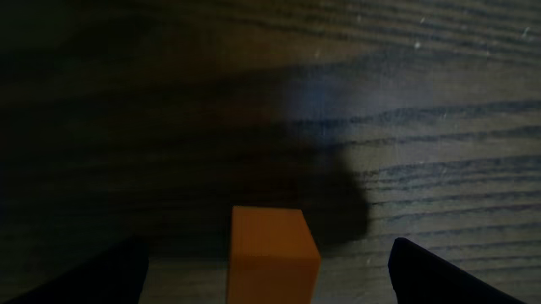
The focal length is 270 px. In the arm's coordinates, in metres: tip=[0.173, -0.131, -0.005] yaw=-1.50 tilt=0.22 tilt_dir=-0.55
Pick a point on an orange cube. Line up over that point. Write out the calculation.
Orange cube: at (272, 253)
Going straight down, the gripper lands at: (266, 253)
Error right in the picture ≈ 0.000 m
Error up in the picture ≈ 0.012 m
Picture right, in the arm's axes = (cos(yaw), sin(yaw)) = (cos(-1.50), sin(-1.50)) = (0.071, -0.997)
Picture up, in the arm's axes = (-sin(yaw), cos(yaw)) = (0.997, 0.071)
Move = error right × picture right + error up × picture up = 0.000 × (0.071, -0.997) + 0.012 × (0.997, 0.071) = (0.012, 0.001) m
New position = tip + move = (0.173, -0.131) + (0.012, 0.001) = (0.185, -0.130) m
Distance to move = √(0.012² + 0.001²) = 0.012 m
Lined up to begin with (within 0.02 m)? 0.012 < 0.02, so yes
